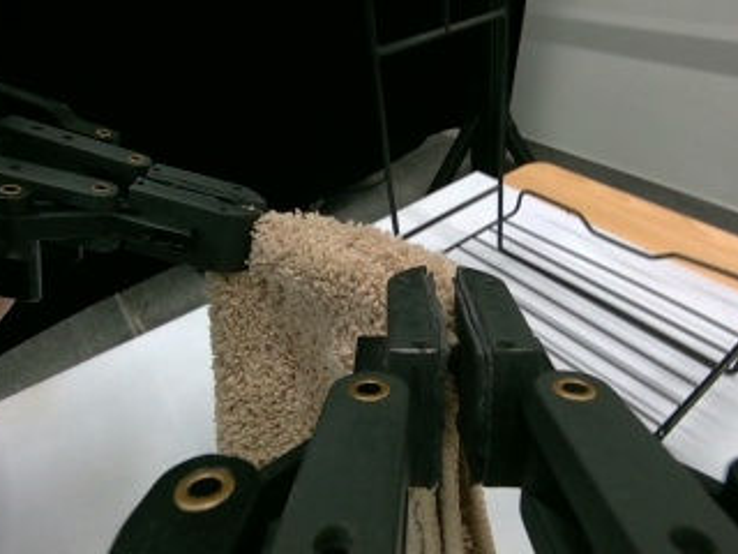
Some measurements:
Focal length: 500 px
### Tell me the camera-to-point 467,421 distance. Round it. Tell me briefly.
It's 8 cm away.

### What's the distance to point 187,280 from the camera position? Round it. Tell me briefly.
Roughly 159 cm from the viewpoint.

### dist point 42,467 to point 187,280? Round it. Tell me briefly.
Looks like 131 cm.

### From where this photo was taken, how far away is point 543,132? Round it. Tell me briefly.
The depth is 169 cm.

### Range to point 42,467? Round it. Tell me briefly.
Maybe 33 cm.

